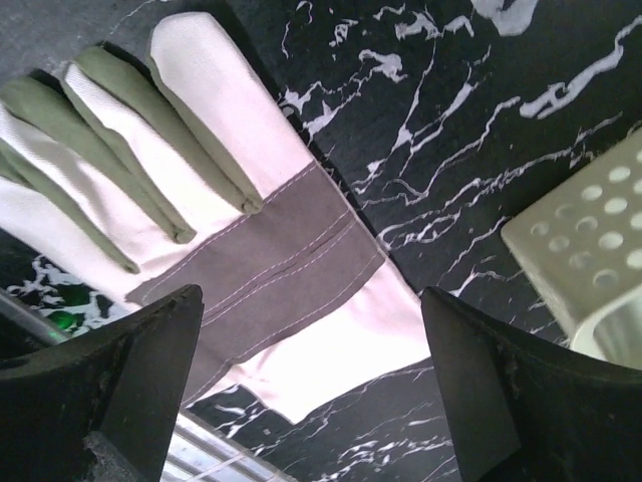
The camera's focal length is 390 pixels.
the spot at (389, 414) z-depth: 0.314 meters
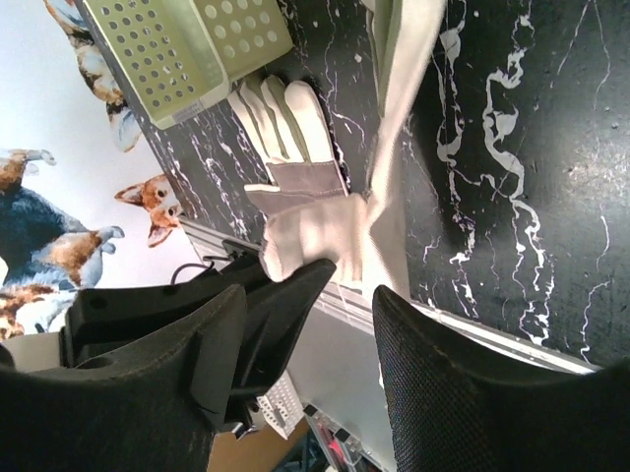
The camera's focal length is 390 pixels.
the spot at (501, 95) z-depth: 0.242 meters
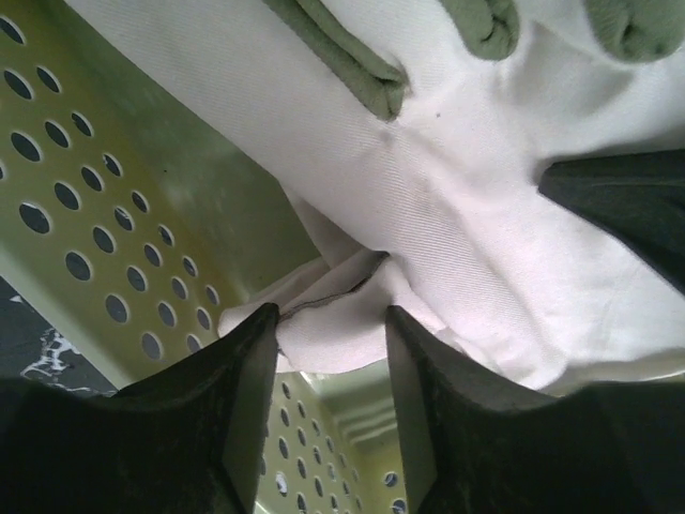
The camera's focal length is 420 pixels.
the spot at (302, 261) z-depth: 0.182 meters
